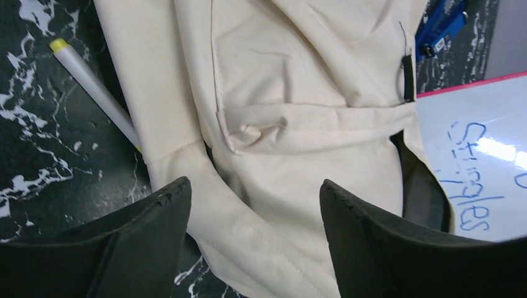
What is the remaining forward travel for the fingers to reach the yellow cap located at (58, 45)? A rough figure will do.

About 9 cm, forward only.

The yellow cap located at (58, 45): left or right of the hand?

Should be left.

